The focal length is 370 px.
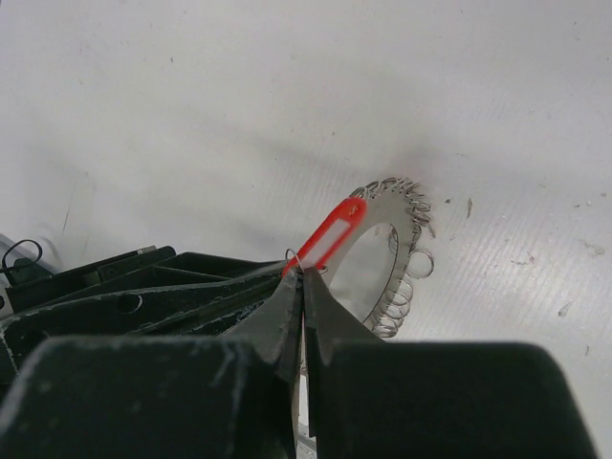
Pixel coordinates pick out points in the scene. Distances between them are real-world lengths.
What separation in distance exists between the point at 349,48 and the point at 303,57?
42 millimetres

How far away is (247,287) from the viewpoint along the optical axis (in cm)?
16.9

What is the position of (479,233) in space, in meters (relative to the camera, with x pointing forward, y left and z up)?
(0.283, -0.131, -0.001)

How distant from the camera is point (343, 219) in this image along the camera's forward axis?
0.17 metres

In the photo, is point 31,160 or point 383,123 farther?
point 31,160

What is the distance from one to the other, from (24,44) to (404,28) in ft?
1.52

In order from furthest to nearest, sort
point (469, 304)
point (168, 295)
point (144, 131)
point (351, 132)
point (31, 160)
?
point (31, 160)
point (144, 131)
point (351, 132)
point (469, 304)
point (168, 295)

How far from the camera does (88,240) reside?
42.8 cm

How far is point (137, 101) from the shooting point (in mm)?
397

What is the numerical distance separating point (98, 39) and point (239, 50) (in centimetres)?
18.7

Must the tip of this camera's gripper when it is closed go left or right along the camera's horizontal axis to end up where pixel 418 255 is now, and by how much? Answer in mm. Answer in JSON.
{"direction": "right", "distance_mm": 90}

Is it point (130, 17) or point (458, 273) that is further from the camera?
point (130, 17)

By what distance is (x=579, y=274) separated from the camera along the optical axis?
26.0cm

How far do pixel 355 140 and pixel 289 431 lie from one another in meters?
0.28

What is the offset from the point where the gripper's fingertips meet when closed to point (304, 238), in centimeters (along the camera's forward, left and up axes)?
(18.3, 0.1, 1.2)

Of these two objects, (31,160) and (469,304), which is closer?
(469,304)

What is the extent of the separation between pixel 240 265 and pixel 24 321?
0.312ft

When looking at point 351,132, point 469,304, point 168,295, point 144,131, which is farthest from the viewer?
point 144,131

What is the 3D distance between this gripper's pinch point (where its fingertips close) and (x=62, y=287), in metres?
0.12

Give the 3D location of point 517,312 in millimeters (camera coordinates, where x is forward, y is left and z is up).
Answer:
(274, -156, -59)

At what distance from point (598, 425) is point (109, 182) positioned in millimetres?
491

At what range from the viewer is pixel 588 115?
0.26 m

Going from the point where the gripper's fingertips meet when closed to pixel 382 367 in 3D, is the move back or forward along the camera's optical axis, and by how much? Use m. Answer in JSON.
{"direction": "back", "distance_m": 0.117}

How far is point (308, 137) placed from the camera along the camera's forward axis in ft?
1.08

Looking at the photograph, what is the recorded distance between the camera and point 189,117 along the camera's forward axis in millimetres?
374

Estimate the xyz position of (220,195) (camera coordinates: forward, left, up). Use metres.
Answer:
(0.363, 0.085, 0.036)

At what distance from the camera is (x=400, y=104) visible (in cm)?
30.1
